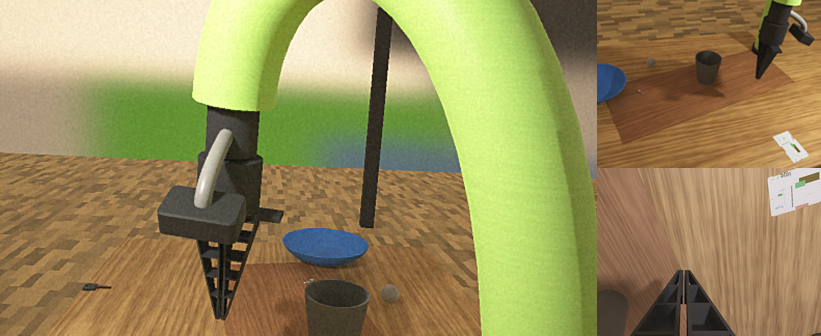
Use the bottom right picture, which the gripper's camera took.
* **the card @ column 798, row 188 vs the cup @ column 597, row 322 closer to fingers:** the cup
